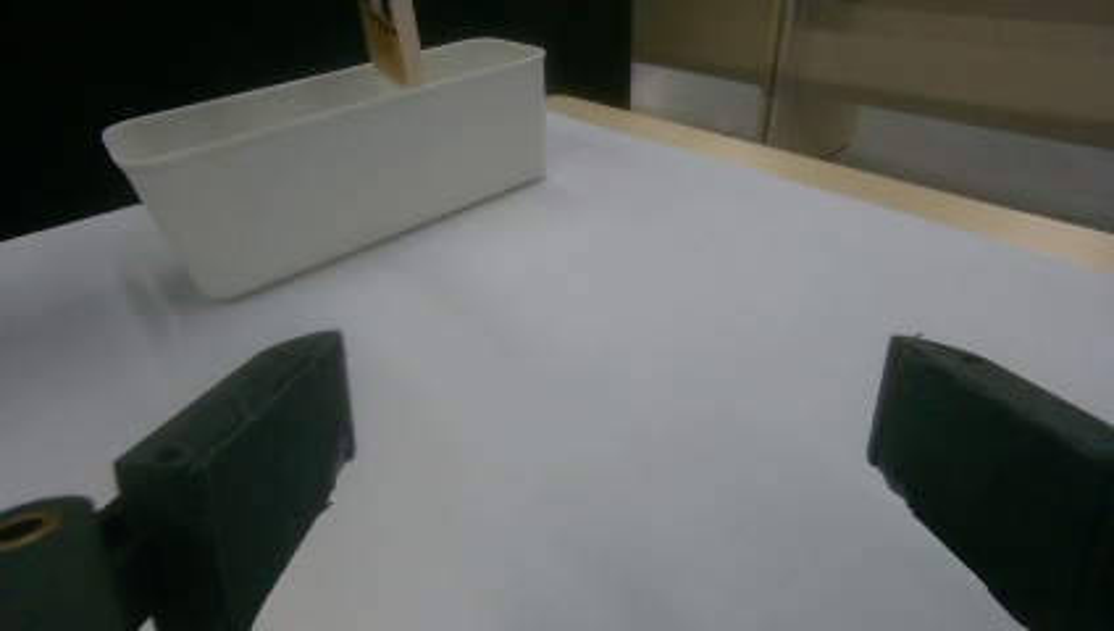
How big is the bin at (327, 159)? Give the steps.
Actual size ≈ 25.8 cm
Edge pixels: (153, 215), (541, 123)
Size in the image = sqrt((541 - 153)^2 + (215 - 123)^2) = 399 px
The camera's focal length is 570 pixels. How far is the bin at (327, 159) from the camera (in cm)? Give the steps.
Distance from the camera = focal length * actual size / size in the image = 570 * 25.8 / 399 = 36.9 cm
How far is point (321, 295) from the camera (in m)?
0.352
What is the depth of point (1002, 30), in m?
1.283
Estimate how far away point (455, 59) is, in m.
0.474
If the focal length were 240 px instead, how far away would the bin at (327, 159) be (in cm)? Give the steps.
Distance from the camera = focal length * actual size / size in the image = 240 * 25.8 / 399 = 15.5 cm
